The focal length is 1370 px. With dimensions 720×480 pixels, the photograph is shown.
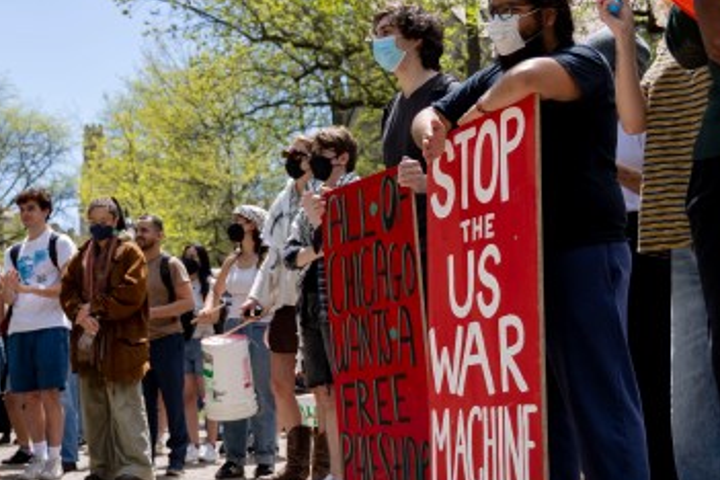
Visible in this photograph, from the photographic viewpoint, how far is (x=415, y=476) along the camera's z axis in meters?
5.75

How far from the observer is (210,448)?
12.3 meters

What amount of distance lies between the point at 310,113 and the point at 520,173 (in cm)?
2324

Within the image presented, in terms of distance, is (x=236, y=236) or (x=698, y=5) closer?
(x=698, y=5)

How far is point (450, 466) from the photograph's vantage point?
493 centimetres

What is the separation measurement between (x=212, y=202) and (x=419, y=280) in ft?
108

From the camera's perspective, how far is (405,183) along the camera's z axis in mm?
5360

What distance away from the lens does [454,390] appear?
4.92 m

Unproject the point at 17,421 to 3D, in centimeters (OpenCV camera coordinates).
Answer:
(-297, 158, 1178)

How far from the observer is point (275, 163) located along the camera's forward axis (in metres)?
37.7

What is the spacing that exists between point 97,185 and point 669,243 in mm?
42265

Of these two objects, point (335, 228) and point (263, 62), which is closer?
point (335, 228)

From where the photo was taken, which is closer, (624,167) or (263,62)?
(624,167)

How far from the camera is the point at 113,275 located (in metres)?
9.38

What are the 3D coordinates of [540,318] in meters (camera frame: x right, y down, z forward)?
(0.57, 0.25, 4.38)

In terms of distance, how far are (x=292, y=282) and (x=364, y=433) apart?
2.51 meters

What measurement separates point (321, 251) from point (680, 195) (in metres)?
3.12

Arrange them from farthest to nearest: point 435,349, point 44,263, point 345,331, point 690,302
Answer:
1. point 44,263
2. point 345,331
3. point 435,349
4. point 690,302

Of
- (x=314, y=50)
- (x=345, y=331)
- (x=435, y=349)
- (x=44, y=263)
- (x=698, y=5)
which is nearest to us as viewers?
(x=698, y=5)

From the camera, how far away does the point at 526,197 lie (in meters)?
4.50

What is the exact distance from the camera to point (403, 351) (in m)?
5.84

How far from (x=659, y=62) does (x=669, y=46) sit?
4.78ft

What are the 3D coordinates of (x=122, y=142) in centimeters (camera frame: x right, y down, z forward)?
(-799, -328, 4577)
